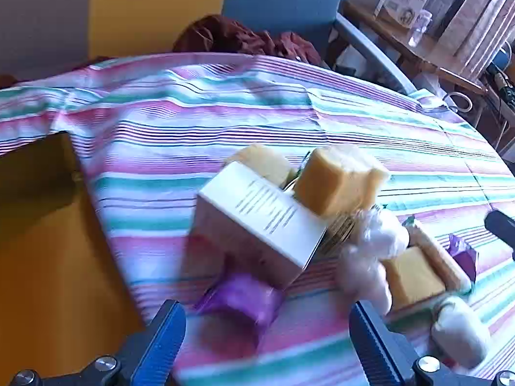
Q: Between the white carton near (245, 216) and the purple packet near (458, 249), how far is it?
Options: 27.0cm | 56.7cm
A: 27.0cm
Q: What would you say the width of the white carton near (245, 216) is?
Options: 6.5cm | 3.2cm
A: 6.5cm
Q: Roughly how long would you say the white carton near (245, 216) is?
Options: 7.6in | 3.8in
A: 3.8in
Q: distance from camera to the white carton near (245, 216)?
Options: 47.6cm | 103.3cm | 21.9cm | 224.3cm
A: 21.9cm
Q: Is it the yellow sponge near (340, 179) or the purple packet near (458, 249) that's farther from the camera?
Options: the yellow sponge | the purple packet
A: the purple packet
